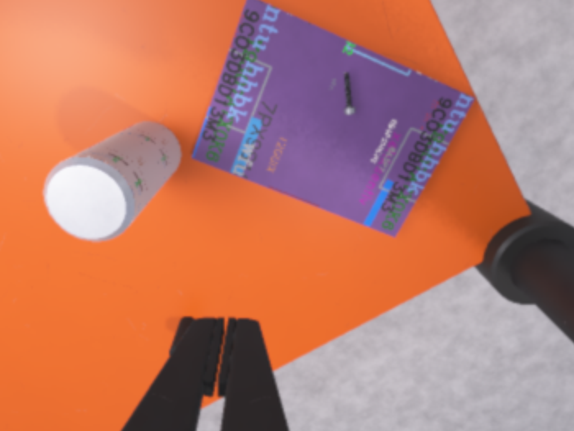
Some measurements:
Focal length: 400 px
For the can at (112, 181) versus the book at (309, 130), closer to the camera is the can.
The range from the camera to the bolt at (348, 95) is thirty-two centimetres.
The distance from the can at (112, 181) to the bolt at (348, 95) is nineteen centimetres.
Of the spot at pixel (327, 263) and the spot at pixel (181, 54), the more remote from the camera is the spot at pixel (327, 263).
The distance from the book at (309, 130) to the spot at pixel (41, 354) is thirty-eight centimetres.
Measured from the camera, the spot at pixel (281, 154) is thirty-five centimetres away.
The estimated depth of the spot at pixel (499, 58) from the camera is one hundred eight centimetres.
